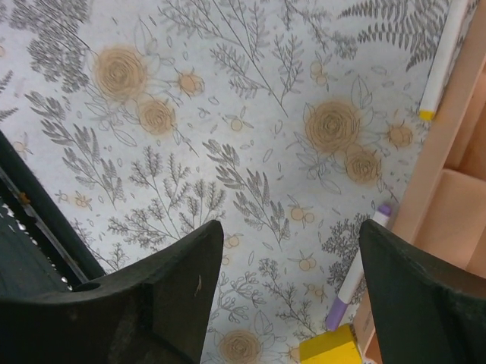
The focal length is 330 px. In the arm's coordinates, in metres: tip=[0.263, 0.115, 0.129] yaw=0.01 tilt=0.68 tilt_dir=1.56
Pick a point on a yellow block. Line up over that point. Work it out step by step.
Yellow block: at (328, 349)
Going straight down, the gripper lands at: (289, 178)
Error right in the image ≈ 0.032 m
Error up in the image ≈ -0.147 m
Image right, in the arm's axes = (cos(yaw), sin(yaw)) = (cos(0.01), sin(0.01)) = (1.000, 0.010)
Image up, in the arm's axes = (-sin(yaw), cos(yaw)) = (-0.010, 1.000)
Move = error right · image right + error up · image up = 0.032 · (1.000, 0.010) + (-0.147) · (-0.010, 1.000) = (0.033, -0.147) m
Goal = tip + move = (0.263, 0.115) + (0.033, -0.147) = (0.296, -0.032) m
Length of the move = √(0.033² + (-0.147)²) = 0.151 m
Lined up already (within 0.02 m)? 0.151 ≥ 0.02, so no
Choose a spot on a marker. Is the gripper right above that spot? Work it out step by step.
Marker: at (346, 295)
Going straight down, the gripper lands at: (289, 178)
Error right in the image ≈ 0.048 m
Error up in the image ≈ -0.102 m
Image right, in the arm's axes = (cos(yaw), sin(yaw)) = (cos(0.01), sin(0.01)) = (1.000, 0.010)
Image up, in the arm's axes = (-sin(yaw), cos(yaw)) = (-0.010, 1.000)
Move = error right · image right + error up · image up = 0.048 · (1.000, 0.010) + (-0.102) · (-0.010, 1.000) = (0.049, -0.102) m
Goal = tip + move = (0.263, 0.115) + (0.049, -0.102) = (0.312, 0.013) m
Length of the move = √(0.049² + (-0.102)²) = 0.113 m
Lined up (within 0.02 m)? 0.113 ≥ 0.02, so no
